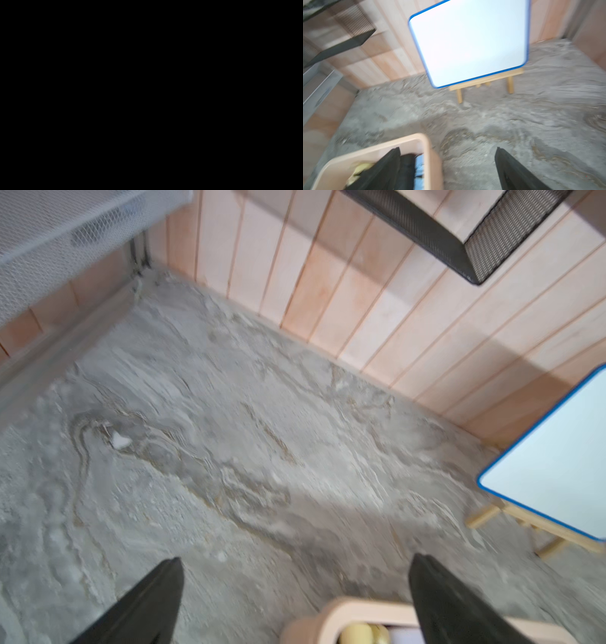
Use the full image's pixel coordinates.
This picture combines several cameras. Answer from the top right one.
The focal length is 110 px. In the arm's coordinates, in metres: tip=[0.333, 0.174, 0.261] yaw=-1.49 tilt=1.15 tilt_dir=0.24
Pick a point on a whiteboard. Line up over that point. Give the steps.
Whiteboard: pixel (470, 44)
Spot straight below the gripper: (479, 173)
Error right in the picture ~ 0.039 m (as if seen from straight overhead; perspective puts the point's pixel left of the landing spot)
Error up in the picture ~ 0.271 m
Picture right, in the arm's axes = (cos(yaw), sin(yaw)) = (cos(-1.49), sin(-1.49)) = (0.081, -0.997)
Picture up, in the arm's axes = (-sin(yaw), cos(yaw)) = (0.997, 0.081)
Move = error right * picture right + error up * picture up = 0.039 * (0.081, -0.997) + 0.271 * (0.997, 0.081) = (0.273, -0.017) m
New position = tip + move = (0.333, 0.174) + (0.273, -0.017) = (0.606, 0.157) m
Length of the move = sqrt(0.273**2 + (-0.017)**2) = 0.274 m
Lined up already (within 0.02 m)? 0.274 >= 0.02, so no
